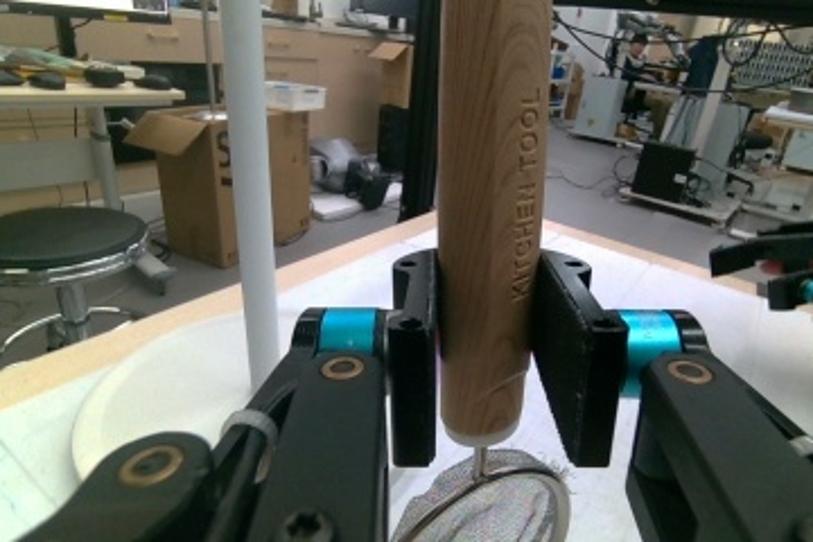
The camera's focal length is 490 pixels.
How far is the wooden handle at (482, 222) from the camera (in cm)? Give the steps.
Real size ≈ 1.8 cm
Edges: (440, 222), (541, 224)
Size in the image = √((541 − 440)² + (224 − 222)²) = 101 px
Depth = focal length × real size ÷ size in the image = 490 × 1.8 ÷ 101 = 8.7 cm
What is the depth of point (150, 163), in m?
2.390
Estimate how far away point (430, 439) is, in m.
0.080
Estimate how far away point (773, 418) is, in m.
0.063
